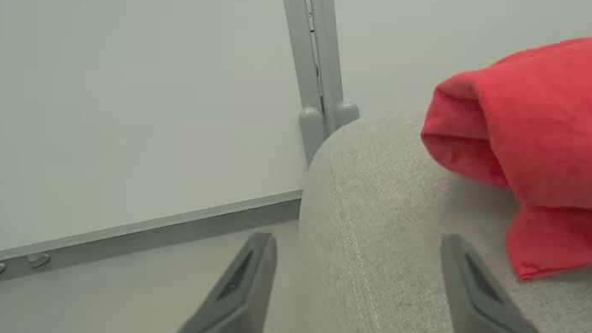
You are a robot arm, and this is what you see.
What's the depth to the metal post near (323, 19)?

0.674 meters.

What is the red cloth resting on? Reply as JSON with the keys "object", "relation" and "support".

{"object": "red cloth", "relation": "on", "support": "grey fabric-covered surface"}

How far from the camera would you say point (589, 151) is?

0.140 meters.

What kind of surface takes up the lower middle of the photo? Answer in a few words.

A light grey, fabric-covered surface

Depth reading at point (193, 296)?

0.709 meters.

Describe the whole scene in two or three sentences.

A folded red cloth lies on a rounded, light grey padded surface at the right. Behind it are large, plain white panels with grey frames that meet at a vertical join. Two blurry dark gripper fingers reach in from the bottom edge.

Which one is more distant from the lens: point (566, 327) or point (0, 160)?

Point (0, 160).

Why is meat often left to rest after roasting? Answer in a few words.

So it keeps more juice when cut

